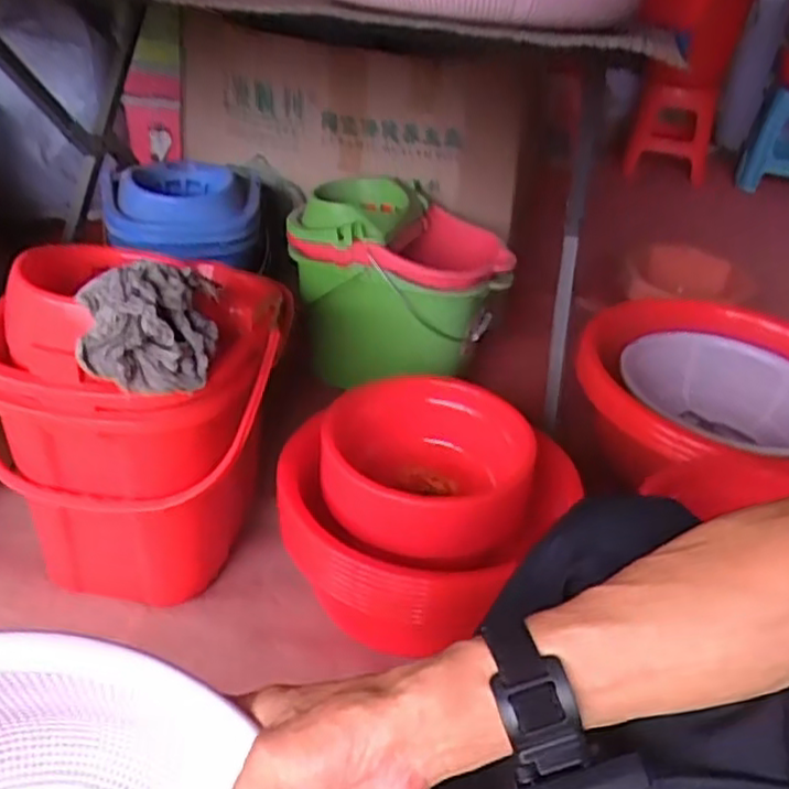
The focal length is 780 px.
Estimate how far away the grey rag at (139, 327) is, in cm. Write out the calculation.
Edges: (76, 343), (218, 343)
True size: about 13.8 cm
Size in pixels = 218 - 76 = 142 px
Depth = focal length * true size / size in pixels = 780 * 13.8 / 142 = 75.8 cm
